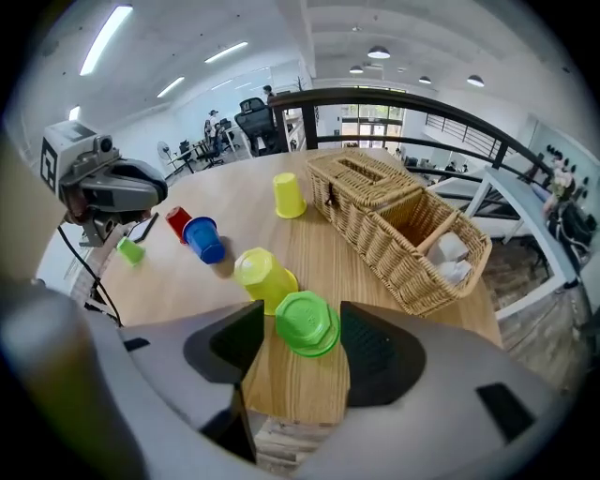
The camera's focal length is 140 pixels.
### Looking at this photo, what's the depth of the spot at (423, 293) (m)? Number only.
0.119

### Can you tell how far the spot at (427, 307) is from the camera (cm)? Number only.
11.9

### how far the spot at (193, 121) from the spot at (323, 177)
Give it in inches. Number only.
272.7

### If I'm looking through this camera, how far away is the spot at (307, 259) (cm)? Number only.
23.7

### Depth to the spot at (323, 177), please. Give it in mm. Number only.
221

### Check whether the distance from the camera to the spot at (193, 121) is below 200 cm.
no

